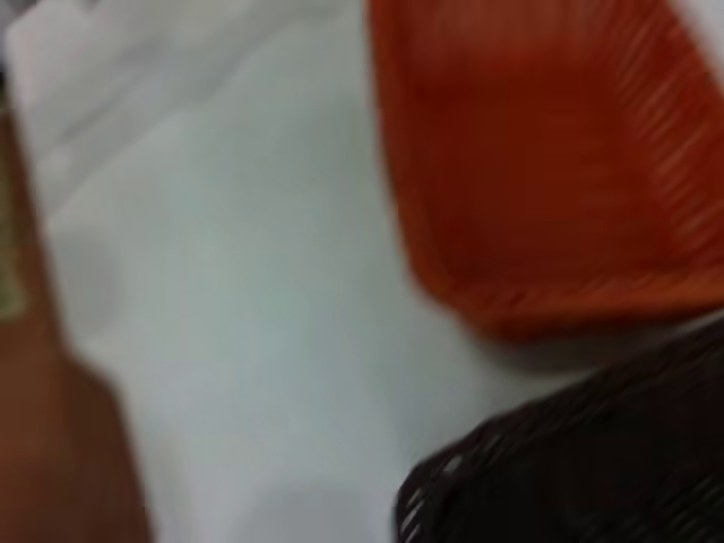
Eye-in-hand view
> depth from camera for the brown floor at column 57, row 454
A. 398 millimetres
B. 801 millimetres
A.
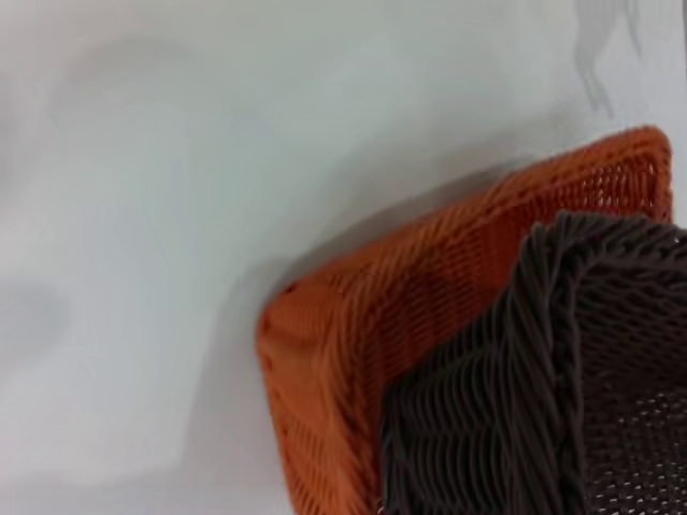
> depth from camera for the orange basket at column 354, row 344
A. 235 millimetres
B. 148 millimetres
A.
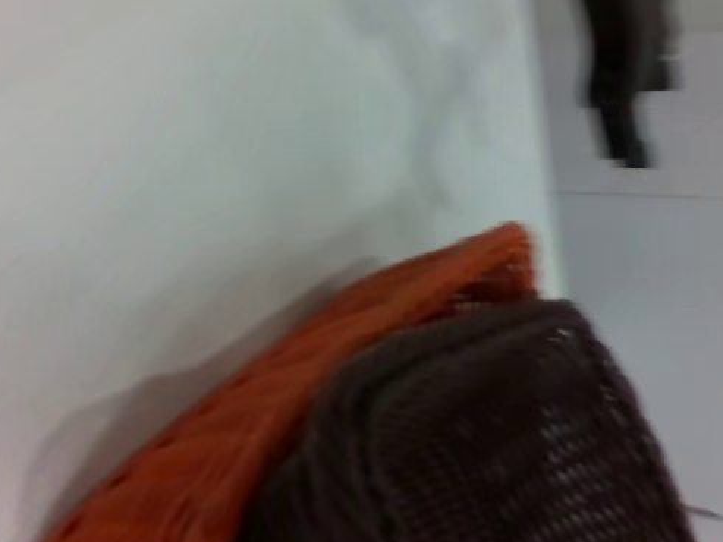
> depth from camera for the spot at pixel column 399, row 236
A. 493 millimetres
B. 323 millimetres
A.
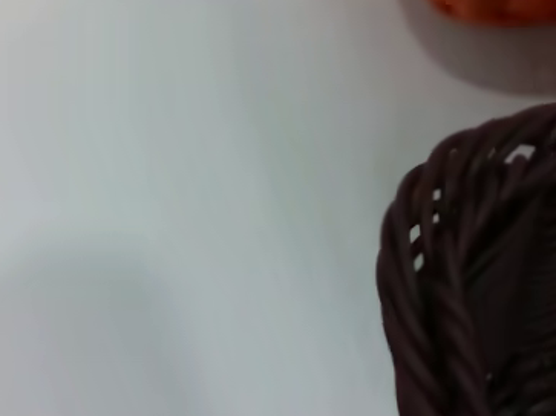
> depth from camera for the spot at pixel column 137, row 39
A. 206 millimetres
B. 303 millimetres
B.
